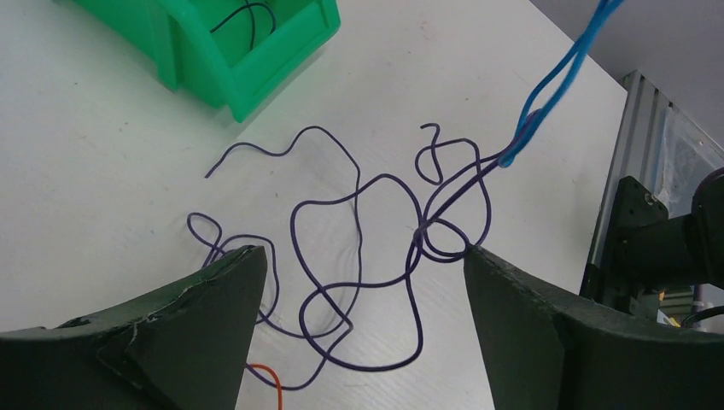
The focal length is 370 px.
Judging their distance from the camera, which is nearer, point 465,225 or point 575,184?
point 465,225

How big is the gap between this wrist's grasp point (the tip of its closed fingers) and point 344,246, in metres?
0.110

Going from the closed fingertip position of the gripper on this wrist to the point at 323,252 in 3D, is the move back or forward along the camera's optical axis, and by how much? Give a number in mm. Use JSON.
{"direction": "forward", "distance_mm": 101}

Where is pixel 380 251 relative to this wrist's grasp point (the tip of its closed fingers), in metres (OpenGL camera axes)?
(0.011, -0.012, -0.118)

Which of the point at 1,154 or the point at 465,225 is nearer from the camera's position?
the point at 1,154

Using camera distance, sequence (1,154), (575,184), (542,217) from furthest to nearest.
(575,184) > (542,217) > (1,154)

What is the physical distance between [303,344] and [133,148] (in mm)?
159

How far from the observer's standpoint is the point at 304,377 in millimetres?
220

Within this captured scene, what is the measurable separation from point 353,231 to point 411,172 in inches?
2.92

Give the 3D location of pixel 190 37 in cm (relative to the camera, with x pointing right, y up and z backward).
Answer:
(-9.0, 8.7, -18.7)

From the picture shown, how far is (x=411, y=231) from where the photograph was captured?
283mm

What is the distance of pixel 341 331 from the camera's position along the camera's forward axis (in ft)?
0.781

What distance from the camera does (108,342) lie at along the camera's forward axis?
0.200ft

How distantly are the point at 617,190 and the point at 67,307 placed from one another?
1.616ft

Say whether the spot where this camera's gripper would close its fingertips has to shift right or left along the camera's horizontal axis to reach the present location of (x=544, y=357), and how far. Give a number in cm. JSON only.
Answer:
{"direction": "right", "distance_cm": 4.1}

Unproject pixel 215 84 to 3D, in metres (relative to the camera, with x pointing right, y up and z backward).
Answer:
(-0.091, 0.075, -0.222)

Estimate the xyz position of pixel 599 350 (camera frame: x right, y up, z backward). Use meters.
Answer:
(0.039, -0.024, -0.062)

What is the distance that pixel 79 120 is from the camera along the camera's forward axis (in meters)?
0.217

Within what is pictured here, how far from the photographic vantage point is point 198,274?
0.109m

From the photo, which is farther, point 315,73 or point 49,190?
point 315,73

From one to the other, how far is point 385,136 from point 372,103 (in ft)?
0.101

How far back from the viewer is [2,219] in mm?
188

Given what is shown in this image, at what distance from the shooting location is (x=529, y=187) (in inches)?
13.86

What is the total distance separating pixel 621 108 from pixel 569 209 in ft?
0.674

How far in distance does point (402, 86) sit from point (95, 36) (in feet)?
0.746

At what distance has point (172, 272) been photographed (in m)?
0.211

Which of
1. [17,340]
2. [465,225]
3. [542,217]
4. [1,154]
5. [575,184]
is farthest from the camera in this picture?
[575,184]
